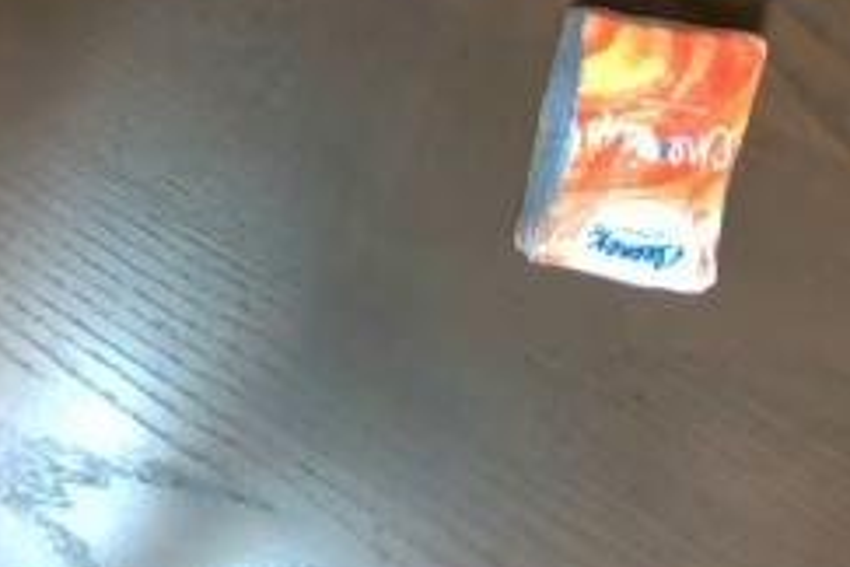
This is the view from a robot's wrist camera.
Across, is the orange packet at (655, 82) bigger than 0.03 metres? -> yes
